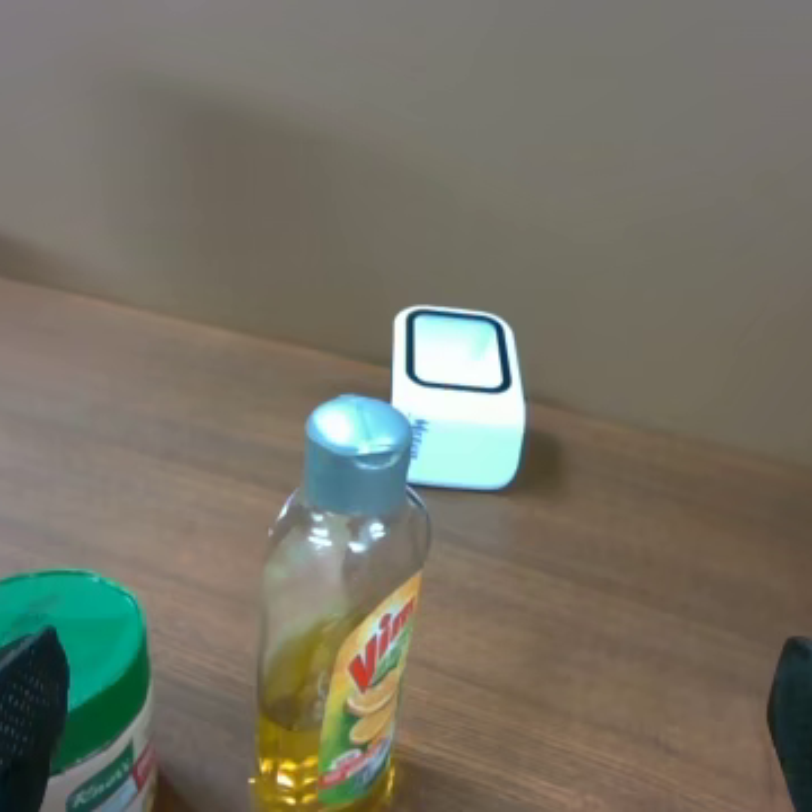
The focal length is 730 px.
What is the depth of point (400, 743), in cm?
30.6
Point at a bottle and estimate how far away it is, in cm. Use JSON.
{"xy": [352, 528], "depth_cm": 21.0}
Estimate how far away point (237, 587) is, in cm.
37.9
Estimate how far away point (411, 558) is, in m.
0.222
